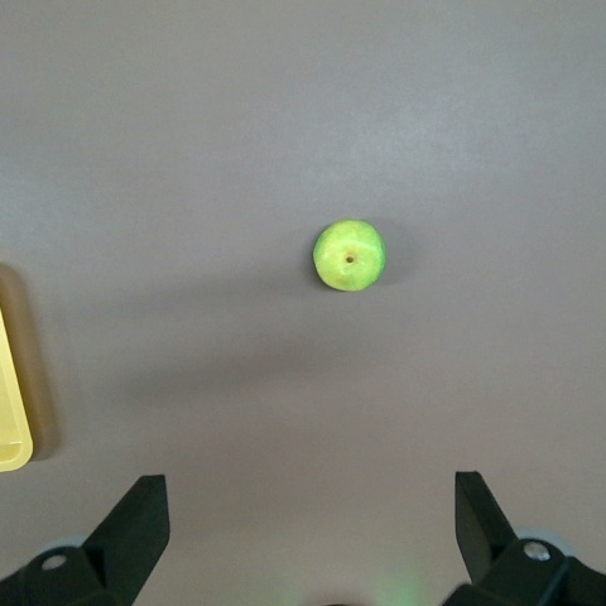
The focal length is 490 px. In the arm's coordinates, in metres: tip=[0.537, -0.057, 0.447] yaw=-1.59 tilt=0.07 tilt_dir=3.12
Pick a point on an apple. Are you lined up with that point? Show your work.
Apple: pixel (349, 256)
Going straight down, the gripper lands at: (331, 286)
Error right in the image ≈ 0.020 m
Error up in the image ≈ 0.041 m
Image right, in the arm's axes = (cos(yaw), sin(yaw)) = (cos(-1.59), sin(-1.59)) = (-0.019, -1.000)
Image up, in the arm's axes = (-sin(yaw), cos(yaw)) = (1.000, -0.019)
Move = error right × image right + error up × image up = 0.020 × (-0.019, -1.000) + 0.041 × (1.000, -0.019) = (0.041, -0.021) m
Goal = tip + move = (0.537, -0.057) + (0.041, -0.021) = (0.578, -0.078) m
Length of the move = √(0.041² + (-0.021)²) = 0.046 m
Lined up (within 0.02 m)? 0.046 ≥ 0.02, so no
